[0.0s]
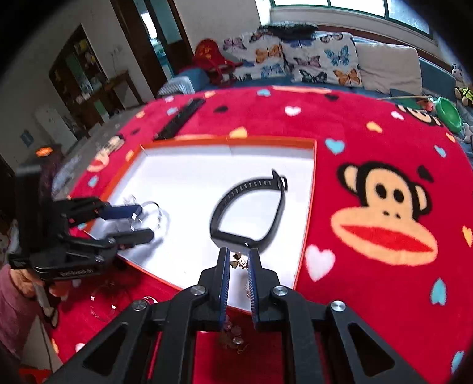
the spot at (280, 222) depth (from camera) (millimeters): 179
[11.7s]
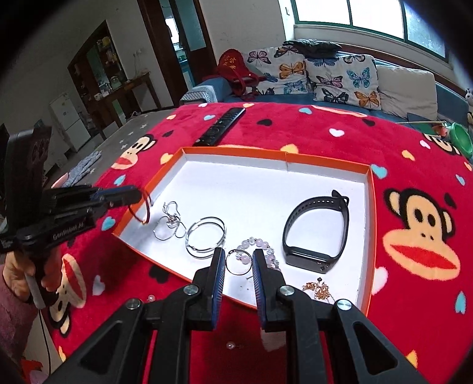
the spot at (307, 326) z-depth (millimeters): 51
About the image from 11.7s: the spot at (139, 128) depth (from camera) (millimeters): 558
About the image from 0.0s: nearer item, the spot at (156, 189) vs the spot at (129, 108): spot at (156, 189)
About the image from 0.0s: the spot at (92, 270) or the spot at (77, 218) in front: spot at (92, 270)
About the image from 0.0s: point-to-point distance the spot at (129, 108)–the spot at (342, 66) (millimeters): 2879
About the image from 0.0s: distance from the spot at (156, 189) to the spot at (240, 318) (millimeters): 207
